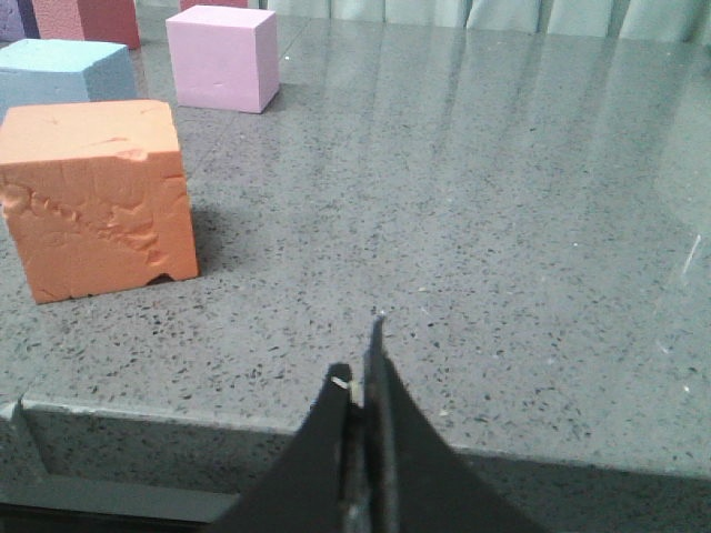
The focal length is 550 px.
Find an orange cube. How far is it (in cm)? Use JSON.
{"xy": [98, 197], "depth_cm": 20.4}
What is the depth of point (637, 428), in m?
0.182
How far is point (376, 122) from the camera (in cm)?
40.6
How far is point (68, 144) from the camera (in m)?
0.202
